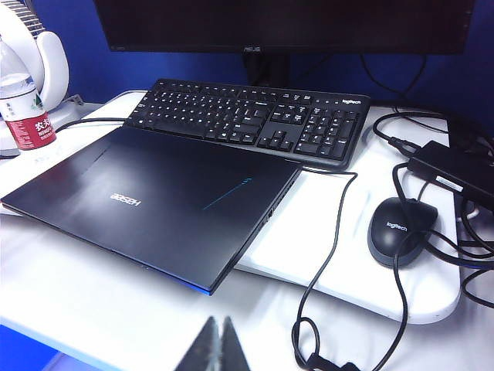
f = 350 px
Does the TCP fall short of the black mouse near (x=401, y=230) after 46 centimetres along its heading? Return a boolean.
false
Which way is the black mouse near (x=401, y=230) from the gripper, left or right?
right
